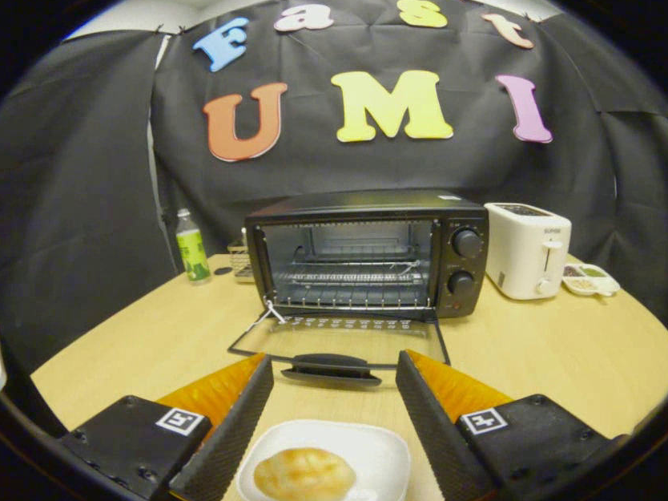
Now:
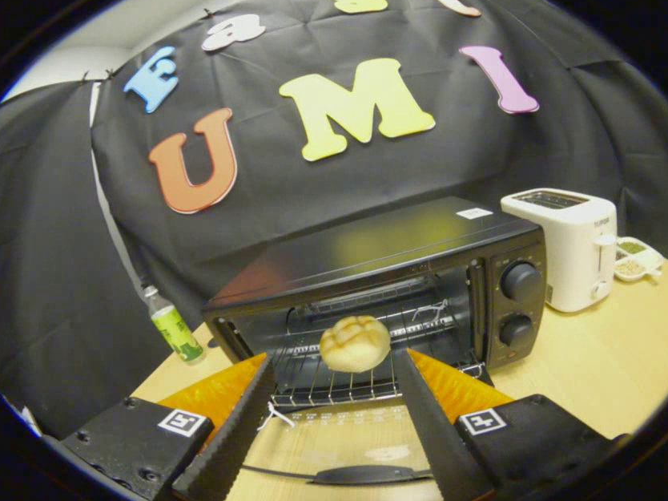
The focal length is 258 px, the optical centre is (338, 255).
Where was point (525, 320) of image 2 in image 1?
[467, 275]
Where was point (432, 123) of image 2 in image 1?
[450, 134]
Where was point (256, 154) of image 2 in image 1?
[299, 126]
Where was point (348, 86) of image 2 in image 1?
[389, 88]
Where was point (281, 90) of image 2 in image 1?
[333, 78]
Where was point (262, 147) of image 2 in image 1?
[305, 122]
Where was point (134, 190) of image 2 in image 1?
[180, 133]
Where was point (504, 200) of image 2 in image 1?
[487, 205]
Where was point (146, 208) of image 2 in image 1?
[188, 150]
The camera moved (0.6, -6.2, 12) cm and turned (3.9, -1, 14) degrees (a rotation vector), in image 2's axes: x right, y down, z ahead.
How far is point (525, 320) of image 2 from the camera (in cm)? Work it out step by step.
Same point in image 1: (467, 275)
Lens distortion: too large to triangulate
Depth by eye ~ 17.9 cm
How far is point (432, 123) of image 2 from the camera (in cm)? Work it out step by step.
Same point in image 1: (450, 134)
Lens distortion: too large to triangulate
Depth by eye ~ 52.0 cm
